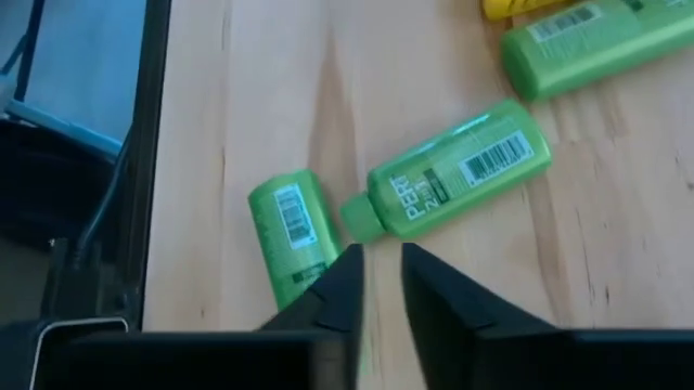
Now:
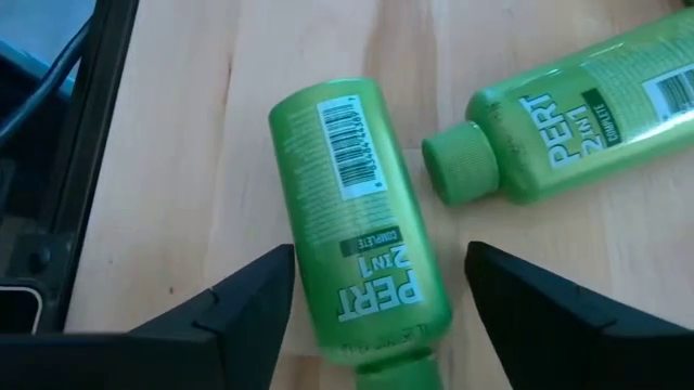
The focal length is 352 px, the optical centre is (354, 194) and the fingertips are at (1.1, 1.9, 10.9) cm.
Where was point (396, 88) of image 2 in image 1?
[330, 164]
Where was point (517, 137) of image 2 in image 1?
[388, 202]
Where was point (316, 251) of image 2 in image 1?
[279, 281]
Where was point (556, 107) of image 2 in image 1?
[409, 182]
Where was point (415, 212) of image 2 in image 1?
[338, 251]
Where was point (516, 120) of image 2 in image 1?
[387, 192]
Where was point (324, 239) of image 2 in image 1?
[284, 274]
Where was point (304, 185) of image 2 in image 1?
[270, 243]
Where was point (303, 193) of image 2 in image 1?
[270, 247]
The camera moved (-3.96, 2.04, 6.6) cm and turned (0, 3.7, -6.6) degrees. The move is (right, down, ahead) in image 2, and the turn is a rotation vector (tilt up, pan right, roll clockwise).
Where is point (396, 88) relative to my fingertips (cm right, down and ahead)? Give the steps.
Same point in image 1: (330, 164)
Lens distortion: small
With the camera's turn undone = (330, 164) rotated by (0, -3.7, 6.6) degrees = (311, 160)
Disparity in x = 311 - 396 = -85 px
Pixels from centre = 311 - 354 = -43 px
Depth = (focal length * move right - pixels from centre * move ahead) / disparity = (352 * (-3.96) - (-43) * 6.6) / (-85) = (-1393.92 - (-283.8)) / (-85) = -1110.12 / (-85) = 13.1 cm
Right of the camera = (x - centre x) * depth / focal length = (396 - 354) * 13.1 / 352 = 1.6 cm
Down from the camera = (y - centre y) * depth / focal length = (88 - 194) * 13.1 / 352 = -3.9 cm
Offset = (right, down, depth) - fingertips = (1.6, -3.9, 13.1) - (1.1, 1.9, 10.9) = (0.5, -5.8, 2.2) cm
Would closing now pinch that exact spot? no
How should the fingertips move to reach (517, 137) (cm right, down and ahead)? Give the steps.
Same point in image 1: (388, 202)
Lens distortion: small
With the camera's turn undone = (388, 202) rotated by (0, -3.7, 6.6) degrees = (364, 205)
Disparity in x = 364 - 517 = -153 px
Pixels from centre = 364 - 354 = 10 px
Depth = (focal length * move right - pixels from centre * move ahead) / disparity = (352 * (-3.96) - 10 * 6.6) / (-153) = (-1393.92 - 66) / (-153) = -1459.92 / (-153) = 9.5 cm
Right of the camera = (x - centre x) * depth / focal length = (517 - 354) * 9.5 / 352 = 4.4 cm
Down from the camera = (y - centre y) * depth / focal length = (137 - 194) * 9.5 / 352 = -1.5 cm
Offset = (right, down, depth) - fingertips = (4.4, -1.5, 9.5) - (1.1, 1.9, 10.9) = (3.3, -3.4, -1.4) cm
Would closing now pinch that exact spot? no
